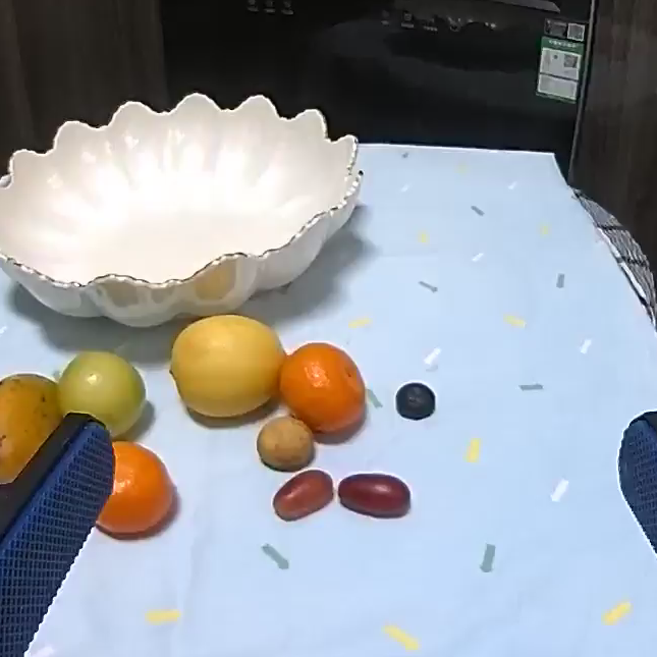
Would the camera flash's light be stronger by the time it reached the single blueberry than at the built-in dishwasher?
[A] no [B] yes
[B]
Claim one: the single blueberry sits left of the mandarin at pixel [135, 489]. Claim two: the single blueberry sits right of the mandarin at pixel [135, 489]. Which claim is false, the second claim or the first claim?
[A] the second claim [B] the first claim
[B]
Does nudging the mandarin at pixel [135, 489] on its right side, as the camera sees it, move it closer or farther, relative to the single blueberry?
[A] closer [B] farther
[B]
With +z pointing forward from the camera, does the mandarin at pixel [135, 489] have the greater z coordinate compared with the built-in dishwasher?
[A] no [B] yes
[A]
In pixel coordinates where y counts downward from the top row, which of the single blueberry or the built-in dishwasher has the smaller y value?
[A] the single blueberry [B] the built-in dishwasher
[B]
